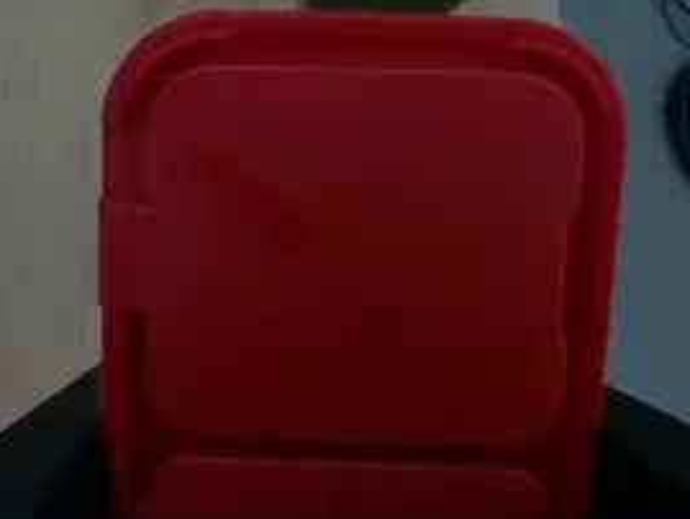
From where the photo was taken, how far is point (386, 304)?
7.4 centimetres

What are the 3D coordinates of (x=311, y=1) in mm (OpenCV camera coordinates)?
(-8, -58, 185)

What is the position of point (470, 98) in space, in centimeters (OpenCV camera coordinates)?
(1.0, -1.4, 7.2)

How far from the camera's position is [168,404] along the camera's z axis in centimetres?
7.4

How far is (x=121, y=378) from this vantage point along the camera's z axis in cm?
7.4

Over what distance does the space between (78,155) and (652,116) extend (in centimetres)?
128.1

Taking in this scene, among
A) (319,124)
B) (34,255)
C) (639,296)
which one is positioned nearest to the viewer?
(319,124)

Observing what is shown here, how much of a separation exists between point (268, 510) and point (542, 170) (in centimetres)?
3.9

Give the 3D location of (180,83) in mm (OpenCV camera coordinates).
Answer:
(-14, -15, 70)

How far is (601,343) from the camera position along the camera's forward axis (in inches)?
3.04

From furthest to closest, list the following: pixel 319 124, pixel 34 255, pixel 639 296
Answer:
pixel 639 296, pixel 34 255, pixel 319 124

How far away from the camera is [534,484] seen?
3.07 inches

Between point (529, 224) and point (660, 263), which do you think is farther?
point (660, 263)

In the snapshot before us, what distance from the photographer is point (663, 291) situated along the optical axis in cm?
129.3

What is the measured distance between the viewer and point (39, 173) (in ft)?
0.55

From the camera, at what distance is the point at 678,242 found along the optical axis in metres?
1.31

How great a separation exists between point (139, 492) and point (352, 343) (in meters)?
0.02

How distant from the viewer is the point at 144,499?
2.97 inches

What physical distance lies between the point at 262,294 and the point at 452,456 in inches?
0.89

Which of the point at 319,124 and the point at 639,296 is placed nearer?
the point at 319,124

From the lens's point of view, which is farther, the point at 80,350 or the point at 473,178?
the point at 80,350

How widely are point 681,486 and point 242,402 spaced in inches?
1.45
